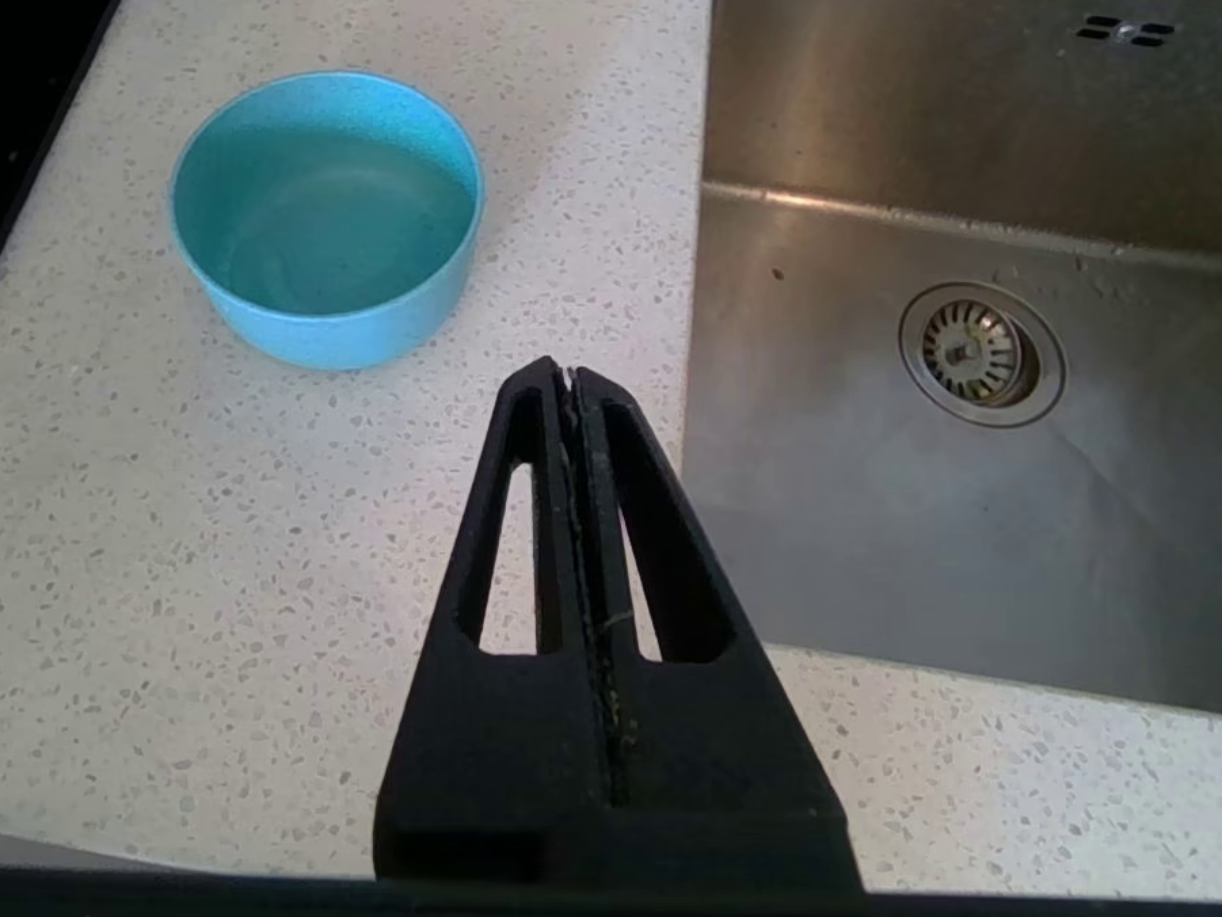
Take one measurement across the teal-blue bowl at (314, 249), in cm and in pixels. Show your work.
Actual size ≈ 12.1 cm
Edges: (291, 363), (353, 70)
Size in the image = √((353 - 291)² + (363 - 70)²) = 299 px
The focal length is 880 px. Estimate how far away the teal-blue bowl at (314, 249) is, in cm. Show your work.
Distance from the camera = focal length · actual size / size in the image = 880 · 12.1 / 299 = 35.6 cm
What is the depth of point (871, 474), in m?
0.493
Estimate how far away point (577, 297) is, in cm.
37.9
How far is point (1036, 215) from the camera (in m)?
0.557
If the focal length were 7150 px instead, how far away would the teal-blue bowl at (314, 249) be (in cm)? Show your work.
Distance from the camera = focal length · actual size / size in the image = 7150 · 12.1 / 299 = 289.3 cm
